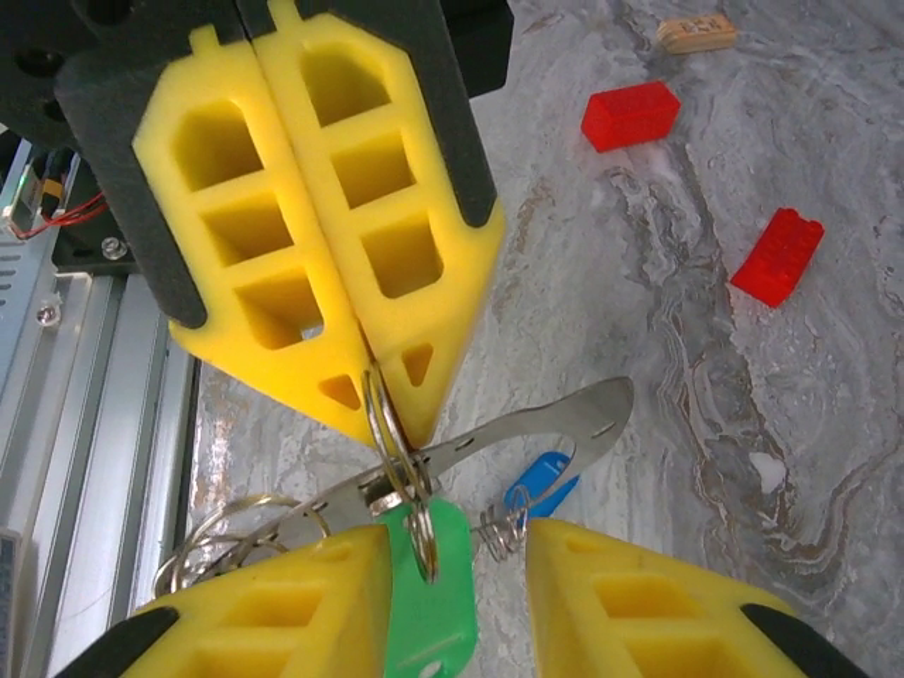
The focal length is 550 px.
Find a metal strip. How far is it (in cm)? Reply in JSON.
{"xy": [105, 540], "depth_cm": 24.9}
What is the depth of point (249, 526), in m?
0.255
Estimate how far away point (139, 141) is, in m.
0.074
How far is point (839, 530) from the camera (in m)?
0.273
